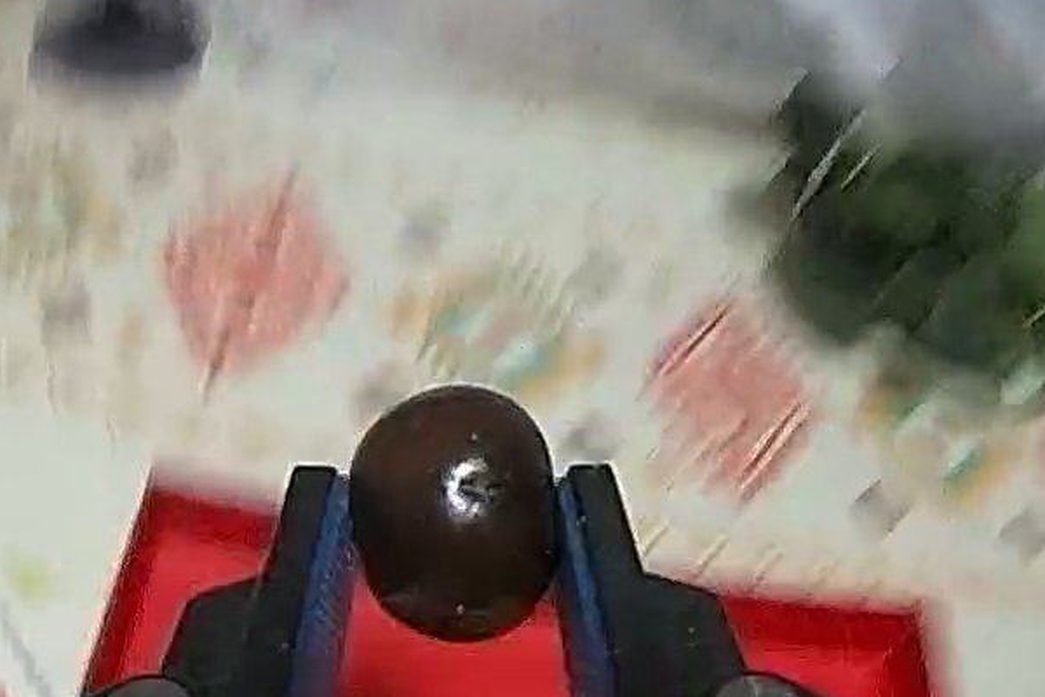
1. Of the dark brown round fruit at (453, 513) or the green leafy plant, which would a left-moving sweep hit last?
the dark brown round fruit
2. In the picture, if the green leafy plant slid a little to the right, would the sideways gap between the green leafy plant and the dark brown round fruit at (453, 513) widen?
yes
